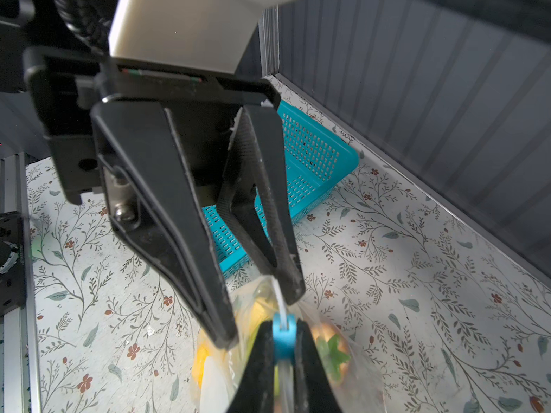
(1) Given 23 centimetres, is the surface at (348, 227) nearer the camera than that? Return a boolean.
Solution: False
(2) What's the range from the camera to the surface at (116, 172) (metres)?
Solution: About 0.088 metres.
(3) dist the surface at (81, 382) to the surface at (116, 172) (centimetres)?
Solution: About 40.9 centimetres.
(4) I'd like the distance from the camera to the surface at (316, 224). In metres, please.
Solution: About 0.467 metres.
